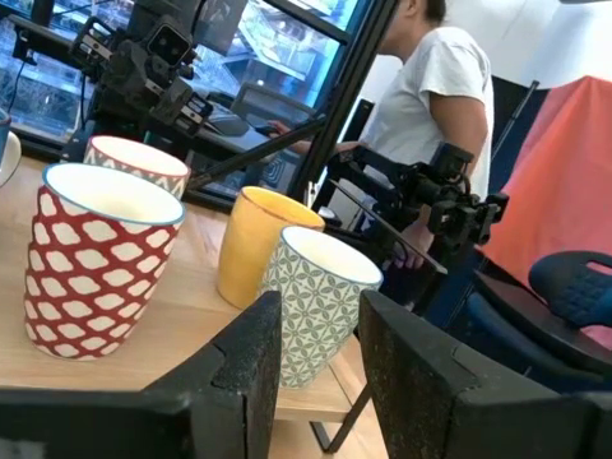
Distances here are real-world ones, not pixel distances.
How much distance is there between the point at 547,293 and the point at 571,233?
464 mm

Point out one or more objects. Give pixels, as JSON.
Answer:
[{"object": "person", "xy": [429, 88]}]

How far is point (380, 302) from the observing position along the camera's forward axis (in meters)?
0.098

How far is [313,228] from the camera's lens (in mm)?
374

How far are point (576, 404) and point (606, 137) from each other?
2.677 m

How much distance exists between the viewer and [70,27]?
1151 millimetres

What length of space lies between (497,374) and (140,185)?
26.4 centimetres

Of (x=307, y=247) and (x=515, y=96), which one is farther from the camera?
(x=515, y=96)

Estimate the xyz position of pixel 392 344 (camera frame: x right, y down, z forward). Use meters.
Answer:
(0.017, 0.023, 0.082)

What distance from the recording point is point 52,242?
0.213m

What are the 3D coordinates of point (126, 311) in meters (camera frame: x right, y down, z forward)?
(-0.110, 0.051, 0.246)

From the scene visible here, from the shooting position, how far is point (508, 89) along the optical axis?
8.875ft

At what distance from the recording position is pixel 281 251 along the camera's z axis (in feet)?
0.952

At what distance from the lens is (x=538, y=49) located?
3.093 meters

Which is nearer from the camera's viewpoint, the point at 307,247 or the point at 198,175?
the point at 307,247

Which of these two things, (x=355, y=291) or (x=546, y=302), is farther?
(x=546, y=302)

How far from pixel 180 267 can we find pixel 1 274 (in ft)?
0.544

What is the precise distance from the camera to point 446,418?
6.2 centimetres
